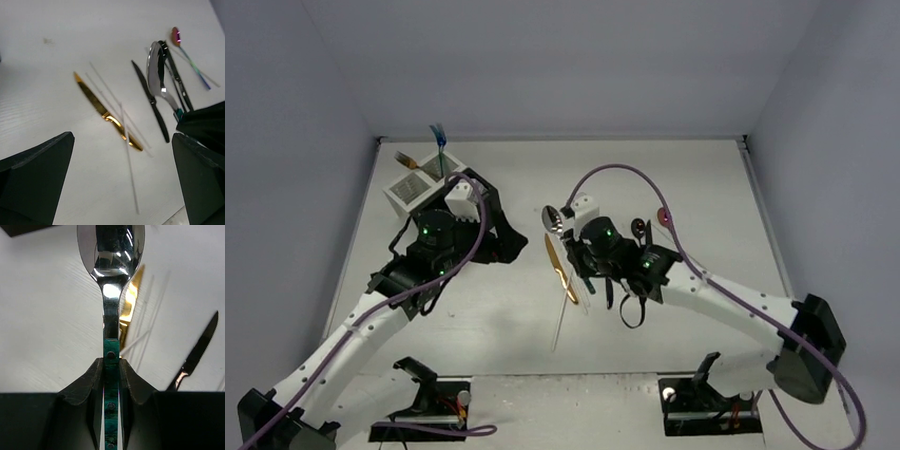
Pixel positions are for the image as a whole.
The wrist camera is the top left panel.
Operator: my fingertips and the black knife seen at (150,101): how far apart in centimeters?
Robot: 29.9
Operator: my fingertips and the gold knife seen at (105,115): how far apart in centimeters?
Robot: 23.3
